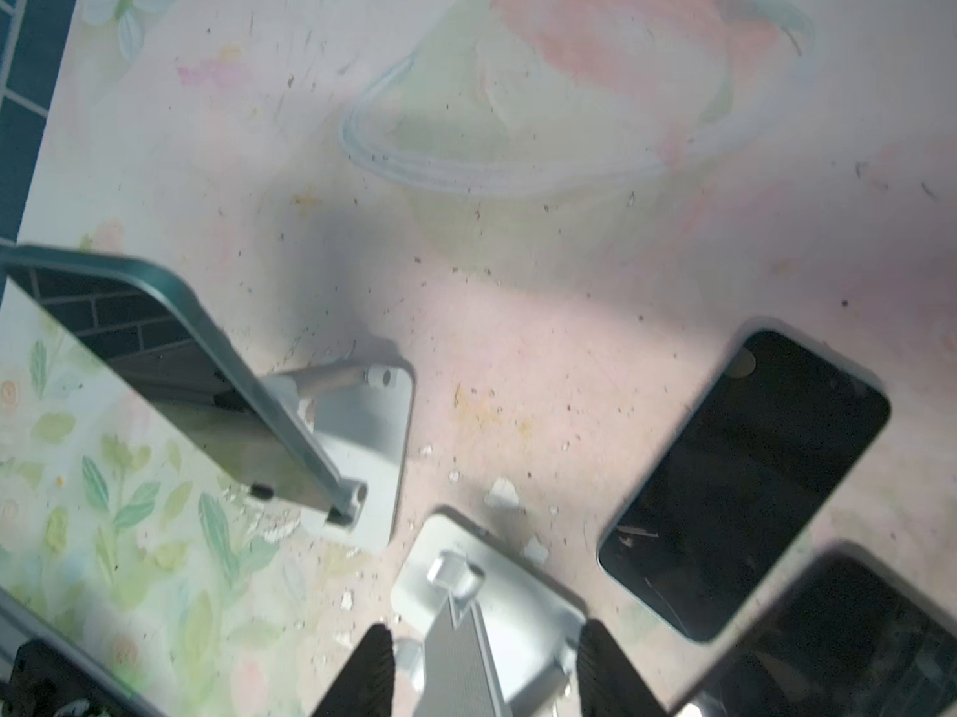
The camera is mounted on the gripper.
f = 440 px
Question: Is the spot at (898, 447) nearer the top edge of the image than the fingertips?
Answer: Yes.

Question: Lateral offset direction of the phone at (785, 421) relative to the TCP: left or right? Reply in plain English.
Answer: Right, no doubt.

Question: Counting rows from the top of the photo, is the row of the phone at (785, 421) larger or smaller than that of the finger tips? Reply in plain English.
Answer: The row number is smaller for the phone at (785, 421).

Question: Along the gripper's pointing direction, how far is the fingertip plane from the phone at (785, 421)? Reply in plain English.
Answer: Close to 4.9 inches.

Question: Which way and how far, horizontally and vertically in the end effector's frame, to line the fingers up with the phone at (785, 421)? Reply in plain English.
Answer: It's 6.0 inches right and 0.8 inches down in the gripper's frame.

